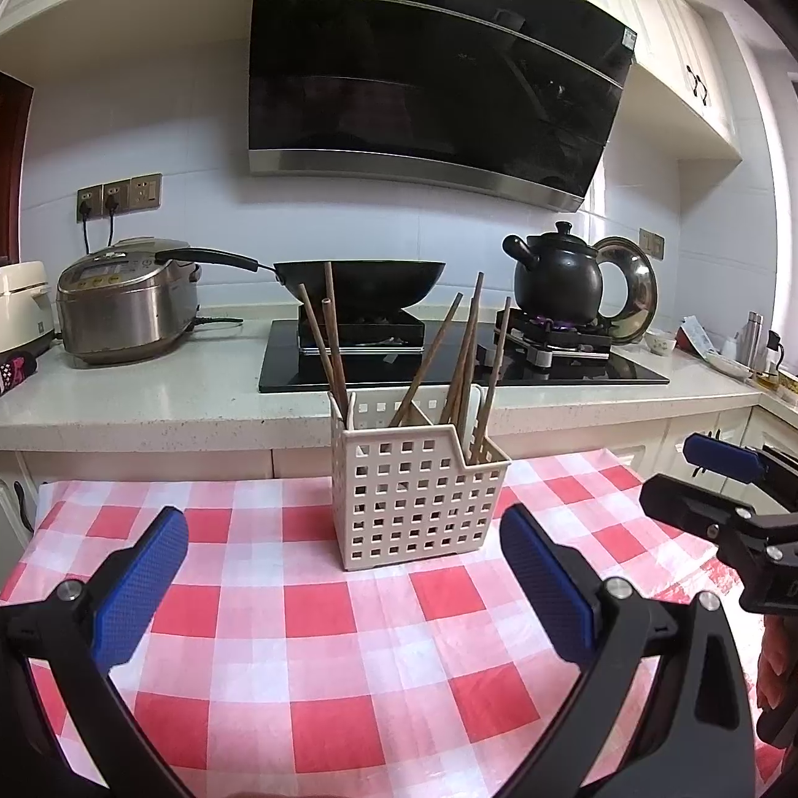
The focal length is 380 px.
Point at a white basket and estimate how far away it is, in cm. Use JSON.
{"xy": [408, 499], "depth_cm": 29.5}
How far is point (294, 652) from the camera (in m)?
0.238
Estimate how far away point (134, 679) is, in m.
0.192
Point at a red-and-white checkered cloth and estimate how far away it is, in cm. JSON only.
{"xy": [278, 671], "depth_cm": 22.0}
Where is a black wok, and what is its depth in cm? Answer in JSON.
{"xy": [374, 286], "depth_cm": 56.5}
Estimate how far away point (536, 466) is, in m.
0.483
